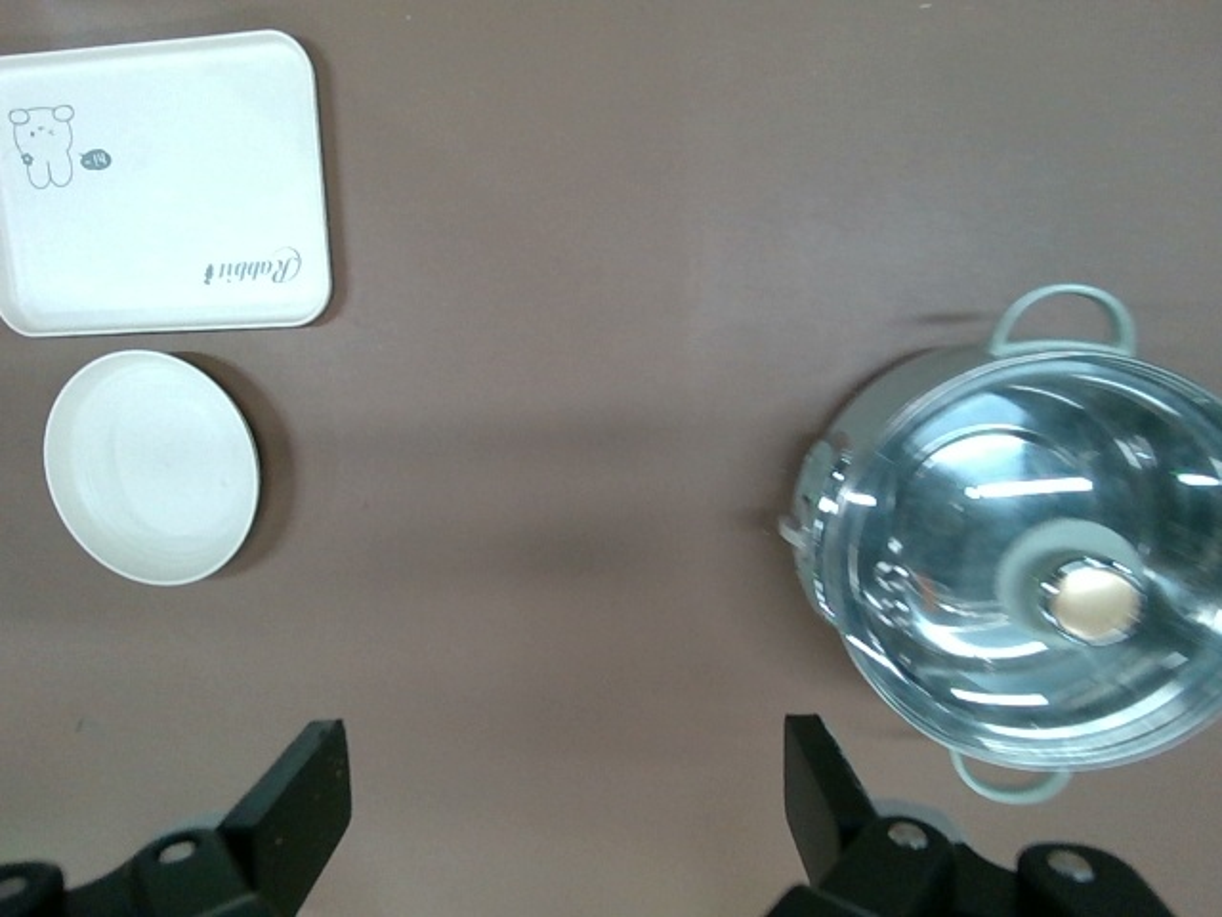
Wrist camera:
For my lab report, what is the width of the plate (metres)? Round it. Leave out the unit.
0.20
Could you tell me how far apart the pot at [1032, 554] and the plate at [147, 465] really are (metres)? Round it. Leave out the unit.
0.68
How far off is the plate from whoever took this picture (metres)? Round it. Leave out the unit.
0.64
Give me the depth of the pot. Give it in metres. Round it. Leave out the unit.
0.38
